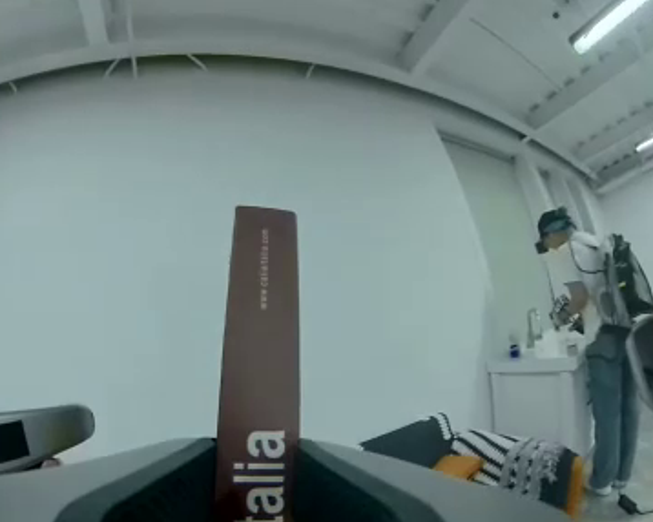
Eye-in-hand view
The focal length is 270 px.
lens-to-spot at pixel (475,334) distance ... 152.3 cm.
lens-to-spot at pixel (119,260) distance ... 85.8 cm.
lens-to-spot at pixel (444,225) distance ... 169.2 cm.
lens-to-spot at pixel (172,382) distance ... 79.9 cm.
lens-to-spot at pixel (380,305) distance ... 128.8 cm.
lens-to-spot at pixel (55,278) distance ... 72.0 cm.
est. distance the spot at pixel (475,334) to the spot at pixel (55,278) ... 204.9 cm.
